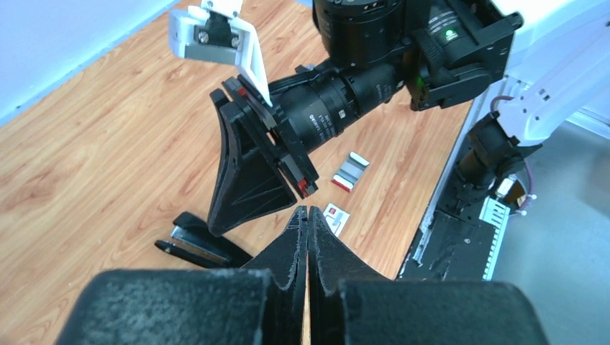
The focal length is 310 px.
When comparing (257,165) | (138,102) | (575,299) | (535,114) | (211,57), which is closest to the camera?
(211,57)

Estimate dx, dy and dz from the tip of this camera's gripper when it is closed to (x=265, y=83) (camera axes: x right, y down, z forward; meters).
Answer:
(-0.029, -0.078, 0.056)

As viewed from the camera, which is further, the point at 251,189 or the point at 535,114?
the point at 535,114

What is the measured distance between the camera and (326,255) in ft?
0.288

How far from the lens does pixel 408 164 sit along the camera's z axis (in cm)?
57.4

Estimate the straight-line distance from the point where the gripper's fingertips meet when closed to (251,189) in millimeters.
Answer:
116

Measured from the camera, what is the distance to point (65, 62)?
602 mm

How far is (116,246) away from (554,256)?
697mm

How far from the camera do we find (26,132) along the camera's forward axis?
0.538 metres

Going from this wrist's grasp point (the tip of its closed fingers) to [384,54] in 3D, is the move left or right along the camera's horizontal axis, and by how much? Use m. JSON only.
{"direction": "right", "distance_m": 0.052}

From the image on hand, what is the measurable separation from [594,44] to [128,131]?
0.680 metres

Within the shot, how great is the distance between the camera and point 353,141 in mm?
589

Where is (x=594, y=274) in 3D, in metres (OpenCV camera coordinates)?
(0.462, 0.162, 0.501)

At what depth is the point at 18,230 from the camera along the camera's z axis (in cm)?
45.9

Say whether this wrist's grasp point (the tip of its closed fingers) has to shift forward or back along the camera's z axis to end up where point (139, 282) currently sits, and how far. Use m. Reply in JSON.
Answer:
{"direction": "back", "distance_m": 0.116}

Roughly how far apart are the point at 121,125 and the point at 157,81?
0.118 metres

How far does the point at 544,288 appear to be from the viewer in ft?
1.585

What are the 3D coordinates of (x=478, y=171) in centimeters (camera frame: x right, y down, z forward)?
(28.0, -0.6, 51.8)

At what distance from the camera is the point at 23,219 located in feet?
1.530

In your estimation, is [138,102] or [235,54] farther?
[138,102]

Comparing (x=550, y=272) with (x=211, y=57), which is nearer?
(x=211, y=57)

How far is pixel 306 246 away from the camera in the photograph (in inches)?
3.78

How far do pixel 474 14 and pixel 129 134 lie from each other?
0.553 meters

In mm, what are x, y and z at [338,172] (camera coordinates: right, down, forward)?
(49, -4, 548)

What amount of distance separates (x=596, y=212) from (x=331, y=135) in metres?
0.599

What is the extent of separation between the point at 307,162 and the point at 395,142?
40.0 centimetres

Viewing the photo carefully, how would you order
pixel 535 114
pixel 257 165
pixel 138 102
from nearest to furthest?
pixel 257 165, pixel 535 114, pixel 138 102
